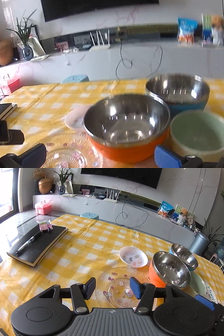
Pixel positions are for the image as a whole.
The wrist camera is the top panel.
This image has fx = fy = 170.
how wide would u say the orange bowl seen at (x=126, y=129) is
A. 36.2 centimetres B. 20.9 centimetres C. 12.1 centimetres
C
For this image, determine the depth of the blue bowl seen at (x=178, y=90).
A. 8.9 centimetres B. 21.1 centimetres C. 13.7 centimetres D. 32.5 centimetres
D
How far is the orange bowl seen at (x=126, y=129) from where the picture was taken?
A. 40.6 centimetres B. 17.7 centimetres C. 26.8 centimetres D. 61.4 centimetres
C
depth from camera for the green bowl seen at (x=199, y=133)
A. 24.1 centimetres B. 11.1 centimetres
A
